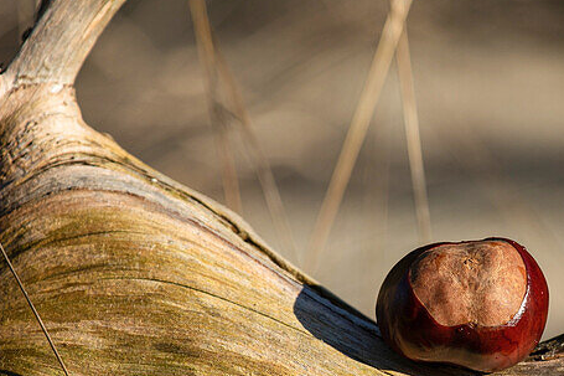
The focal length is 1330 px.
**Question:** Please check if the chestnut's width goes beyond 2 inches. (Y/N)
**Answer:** N

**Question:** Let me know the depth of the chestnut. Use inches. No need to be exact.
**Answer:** ~9 inches

